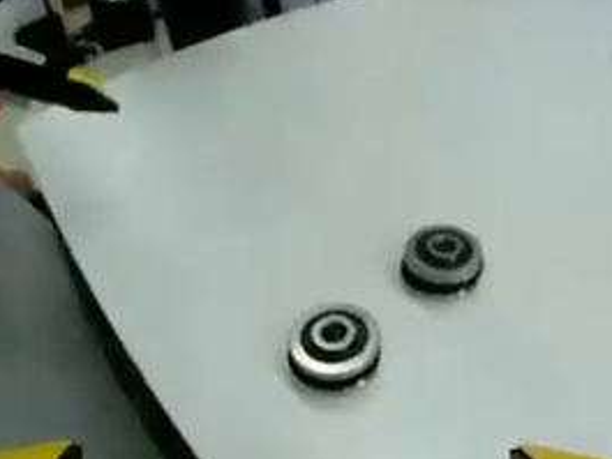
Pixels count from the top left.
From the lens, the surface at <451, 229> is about twenty-six centimetres away.
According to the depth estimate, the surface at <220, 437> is twenty centimetres from the camera.
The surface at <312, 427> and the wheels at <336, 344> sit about four centimetres from each other.
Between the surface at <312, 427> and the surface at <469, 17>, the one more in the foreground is the surface at <312, 427>.
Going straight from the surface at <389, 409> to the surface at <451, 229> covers ten centimetres.
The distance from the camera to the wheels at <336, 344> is twenty-one centimetres.
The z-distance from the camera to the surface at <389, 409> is twenty centimetres.
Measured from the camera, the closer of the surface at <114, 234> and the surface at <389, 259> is the surface at <389, 259>.
